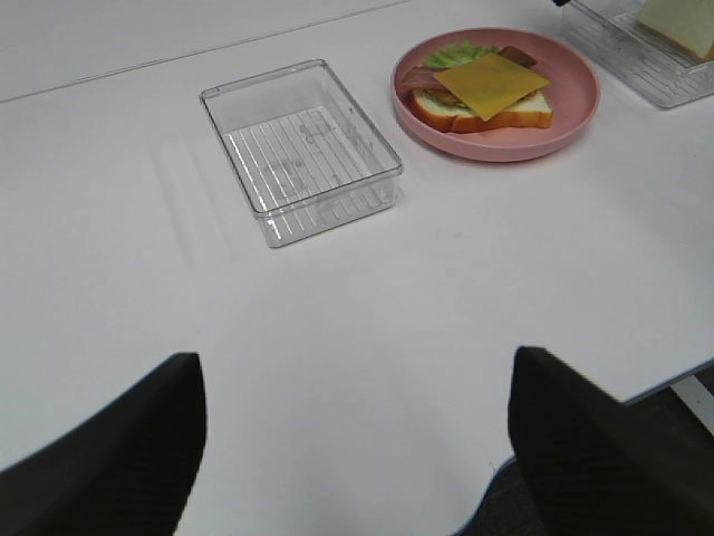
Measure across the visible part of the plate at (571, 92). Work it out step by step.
Real span ≈ 20.5 cm
Opposite edges: (392, 94), (599, 94)
Span in the image = 599 - 392 = 207 px
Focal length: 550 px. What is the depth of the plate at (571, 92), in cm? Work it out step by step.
Depth = focal length · real span / span in the image = 550 · 20.5 / 207 = 54.5 cm
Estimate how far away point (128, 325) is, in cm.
42.6
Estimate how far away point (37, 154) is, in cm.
56.3
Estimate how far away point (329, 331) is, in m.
0.42
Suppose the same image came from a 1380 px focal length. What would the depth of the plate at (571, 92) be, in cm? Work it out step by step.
Depth = focal length · real span / span in the image = 1380 · 20.5 / 207 = 136.7 cm
